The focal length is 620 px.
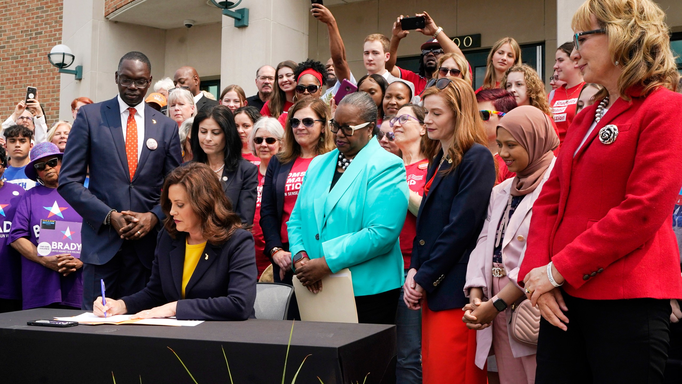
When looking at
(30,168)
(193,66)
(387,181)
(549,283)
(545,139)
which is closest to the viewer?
(549,283)

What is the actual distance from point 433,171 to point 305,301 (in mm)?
993

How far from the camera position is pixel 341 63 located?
5.79 metres

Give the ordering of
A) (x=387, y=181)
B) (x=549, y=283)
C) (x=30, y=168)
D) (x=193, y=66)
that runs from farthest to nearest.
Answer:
(x=193, y=66) → (x=30, y=168) → (x=387, y=181) → (x=549, y=283)

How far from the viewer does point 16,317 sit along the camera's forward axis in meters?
2.72

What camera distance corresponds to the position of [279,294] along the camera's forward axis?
337 centimetres

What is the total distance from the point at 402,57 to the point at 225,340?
8.92 meters

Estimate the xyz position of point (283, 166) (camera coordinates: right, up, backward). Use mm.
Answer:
(-392, 174, -4242)

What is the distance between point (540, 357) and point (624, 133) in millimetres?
807

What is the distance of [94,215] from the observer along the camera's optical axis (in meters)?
3.64

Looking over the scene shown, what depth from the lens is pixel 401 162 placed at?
3.54m

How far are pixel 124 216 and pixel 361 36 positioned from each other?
7.91 metres

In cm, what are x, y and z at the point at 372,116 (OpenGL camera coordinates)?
(19, 45, -366)

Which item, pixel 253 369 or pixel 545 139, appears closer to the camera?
pixel 253 369

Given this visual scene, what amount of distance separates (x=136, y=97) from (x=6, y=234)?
6.98 ft

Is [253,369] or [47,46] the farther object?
[47,46]

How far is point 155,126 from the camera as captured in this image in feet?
13.0

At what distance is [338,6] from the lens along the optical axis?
11.1 meters

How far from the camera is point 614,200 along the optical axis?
2.01m

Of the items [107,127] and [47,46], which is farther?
[47,46]

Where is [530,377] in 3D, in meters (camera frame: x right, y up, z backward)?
(0.82, -0.80, -2.68)

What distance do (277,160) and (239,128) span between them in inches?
45.1

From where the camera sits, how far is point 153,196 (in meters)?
3.88
